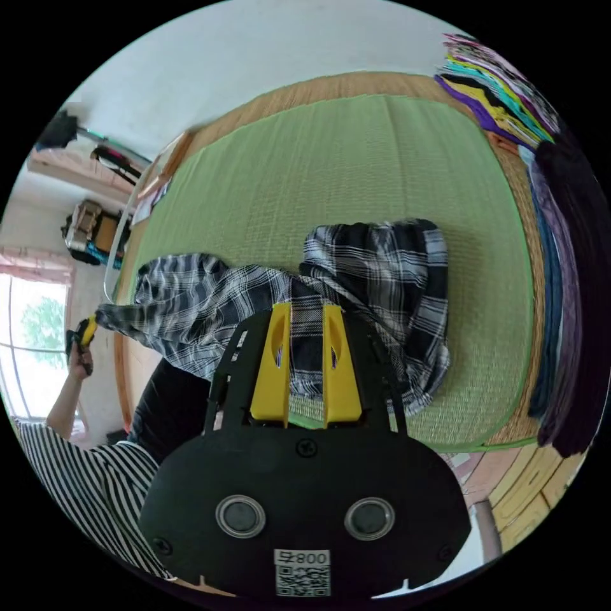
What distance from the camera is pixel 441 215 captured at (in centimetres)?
22.2

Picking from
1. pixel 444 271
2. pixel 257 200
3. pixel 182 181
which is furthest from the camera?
pixel 182 181

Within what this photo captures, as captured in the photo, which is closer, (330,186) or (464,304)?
(464,304)

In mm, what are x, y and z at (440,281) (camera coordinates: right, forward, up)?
(162, 183, 36)

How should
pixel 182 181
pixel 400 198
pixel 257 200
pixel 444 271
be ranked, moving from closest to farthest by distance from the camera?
pixel 444 271, pixel 400 198, pixel 257 200, pixel 182 181

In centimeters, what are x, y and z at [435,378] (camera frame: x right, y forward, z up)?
(15.8, 18.1, -8.4)

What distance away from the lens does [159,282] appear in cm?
49.3

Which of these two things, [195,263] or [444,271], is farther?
[195,263]

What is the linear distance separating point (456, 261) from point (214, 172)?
0.707 meters

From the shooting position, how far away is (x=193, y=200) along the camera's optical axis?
47.3 cm

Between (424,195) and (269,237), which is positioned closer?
(424,195)

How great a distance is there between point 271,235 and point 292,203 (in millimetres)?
79

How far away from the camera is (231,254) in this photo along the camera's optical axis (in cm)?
37.4

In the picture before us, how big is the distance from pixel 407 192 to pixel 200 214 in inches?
21.36

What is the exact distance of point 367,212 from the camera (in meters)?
0.271

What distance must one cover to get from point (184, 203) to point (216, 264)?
0.391m

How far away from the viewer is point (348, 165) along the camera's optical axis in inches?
11.28

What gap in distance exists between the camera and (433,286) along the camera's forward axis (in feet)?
0.620

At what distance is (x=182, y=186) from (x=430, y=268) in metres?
0.892

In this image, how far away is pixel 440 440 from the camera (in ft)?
0.631

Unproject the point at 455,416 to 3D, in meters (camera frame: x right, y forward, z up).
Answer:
(0.225, 0.190, -0.162)

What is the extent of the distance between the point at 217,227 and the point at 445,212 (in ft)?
1.639

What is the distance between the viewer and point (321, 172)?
30.7 centimetres
